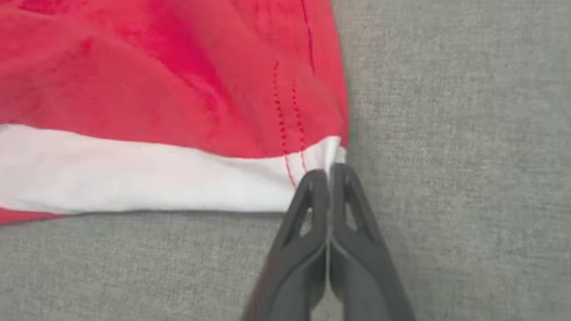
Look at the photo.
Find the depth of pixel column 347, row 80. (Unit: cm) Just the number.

13.1

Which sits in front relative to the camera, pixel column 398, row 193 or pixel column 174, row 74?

pixel column 398, row 193

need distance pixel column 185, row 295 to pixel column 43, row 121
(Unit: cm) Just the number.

10.2

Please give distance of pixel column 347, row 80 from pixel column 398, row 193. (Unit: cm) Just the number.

4.1

